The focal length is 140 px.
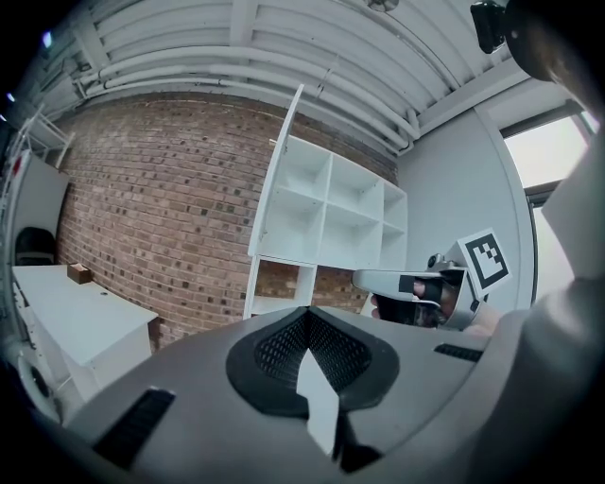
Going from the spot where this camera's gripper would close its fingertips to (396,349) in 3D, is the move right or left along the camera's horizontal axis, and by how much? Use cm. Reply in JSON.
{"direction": "right", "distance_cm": 3.6}

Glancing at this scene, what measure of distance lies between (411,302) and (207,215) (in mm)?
1000

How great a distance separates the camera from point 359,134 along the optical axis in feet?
4.17

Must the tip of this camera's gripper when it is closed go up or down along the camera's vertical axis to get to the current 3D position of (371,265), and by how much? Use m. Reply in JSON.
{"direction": "down", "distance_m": 0.106}

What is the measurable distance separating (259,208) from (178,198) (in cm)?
83.2

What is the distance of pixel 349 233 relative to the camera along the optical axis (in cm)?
102.1

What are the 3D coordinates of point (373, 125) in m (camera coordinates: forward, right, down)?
(0.981, 0.618, -1.013)

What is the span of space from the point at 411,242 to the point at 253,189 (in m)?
1.41

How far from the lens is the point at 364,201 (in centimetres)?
101.0

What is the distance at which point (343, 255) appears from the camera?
0.99m

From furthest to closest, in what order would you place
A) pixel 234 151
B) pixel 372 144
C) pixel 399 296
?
pixel 372 144 > pixel 234 151 > pixel 399 296

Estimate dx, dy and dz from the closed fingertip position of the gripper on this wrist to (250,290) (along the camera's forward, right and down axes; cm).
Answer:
(45.4, -23.5, 16.2)

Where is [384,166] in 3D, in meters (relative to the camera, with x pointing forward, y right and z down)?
(1.348, 0.885, -0.805)

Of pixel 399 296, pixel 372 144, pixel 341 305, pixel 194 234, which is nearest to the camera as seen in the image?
pixel 399 296

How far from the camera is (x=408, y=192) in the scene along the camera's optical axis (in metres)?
1.25

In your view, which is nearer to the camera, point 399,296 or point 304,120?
point 399,296

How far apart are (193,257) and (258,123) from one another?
1105mm

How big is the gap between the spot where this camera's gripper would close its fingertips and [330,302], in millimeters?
1012

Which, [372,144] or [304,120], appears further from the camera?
[372,144]

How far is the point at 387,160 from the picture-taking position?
4.547ft

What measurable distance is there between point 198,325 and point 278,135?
1.48 metres

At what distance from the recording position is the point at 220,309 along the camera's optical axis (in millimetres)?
771

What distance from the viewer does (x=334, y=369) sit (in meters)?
0.07

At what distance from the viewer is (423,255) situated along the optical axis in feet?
3.35

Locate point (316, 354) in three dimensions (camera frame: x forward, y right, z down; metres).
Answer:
(0.091, 0.009, 0.088)

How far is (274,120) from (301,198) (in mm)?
860
